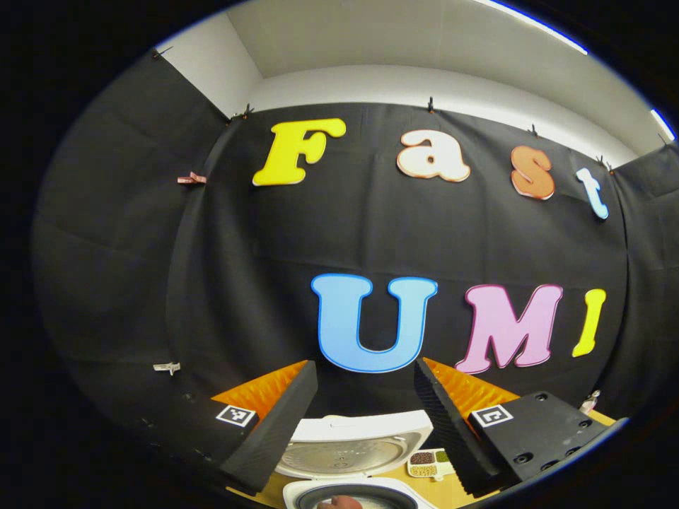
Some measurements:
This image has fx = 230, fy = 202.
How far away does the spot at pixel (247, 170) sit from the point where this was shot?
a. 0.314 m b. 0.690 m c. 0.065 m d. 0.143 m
b
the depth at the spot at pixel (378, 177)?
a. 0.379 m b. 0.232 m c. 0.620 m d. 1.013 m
c
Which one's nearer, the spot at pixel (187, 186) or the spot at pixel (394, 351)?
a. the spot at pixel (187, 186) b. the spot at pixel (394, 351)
b
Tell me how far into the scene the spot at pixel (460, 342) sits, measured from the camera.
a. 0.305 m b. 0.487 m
b
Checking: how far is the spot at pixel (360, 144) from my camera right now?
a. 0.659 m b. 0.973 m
a
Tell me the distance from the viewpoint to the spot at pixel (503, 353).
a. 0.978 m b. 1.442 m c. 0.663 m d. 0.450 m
d
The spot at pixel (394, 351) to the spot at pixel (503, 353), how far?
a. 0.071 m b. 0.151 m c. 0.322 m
c
